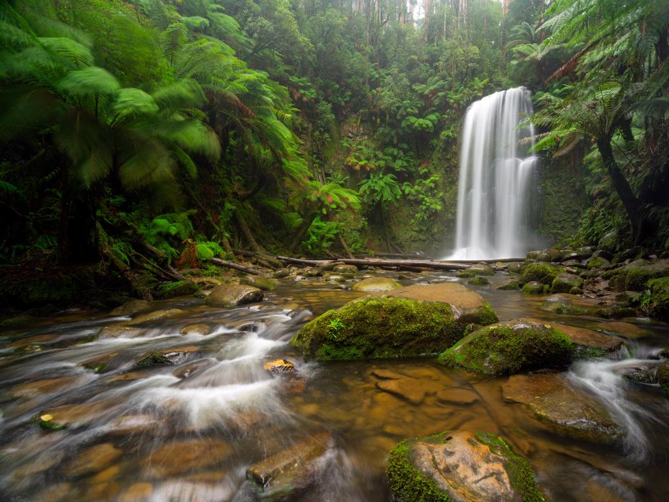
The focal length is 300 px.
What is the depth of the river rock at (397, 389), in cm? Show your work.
Opposite edges: (378, 381), (423, 399)
Physical size ≈ 34.9 cm
Apparent size = √((423 − 378)² + (399 − 381)²) = 48 px
Distance = focal length × physical size ÷ apparent size = 300 × 34.9 ÷ 48 = 218.1 cm
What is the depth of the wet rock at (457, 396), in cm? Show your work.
Opposite edges: (435, 395), (479, 397)
Physical size ≈ 29.3 cm
Apparent size = √((479 − 435)² + (397 − 395)²) = 44 px
Distance = focal length × physical size ÷ apparent size = 300 × 29.3 ÷ 44 = 199.8 cm
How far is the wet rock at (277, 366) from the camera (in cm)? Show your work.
Opposite edges: (264, 366), (294, 364)
Physical size ≈ 26.0 cm
Apparent size = √((294 − 264)² + (366 − 364)²) = 30 px
Distance = focal length × physical size ÷ apparent size = 300 × 26.0 ÷ 30 = 260.0 cm
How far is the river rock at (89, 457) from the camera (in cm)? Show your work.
Opposite edges: (65, 471), (121, 451)
Physical size ≈ 29.9 cm
Apparent size = √((121 − 65)² + (471 − 451)²) = 59 px
Distance = focal length × physical size ÷ apparent size = 300 × 29.9 ÷ 59 = 152.0 cm
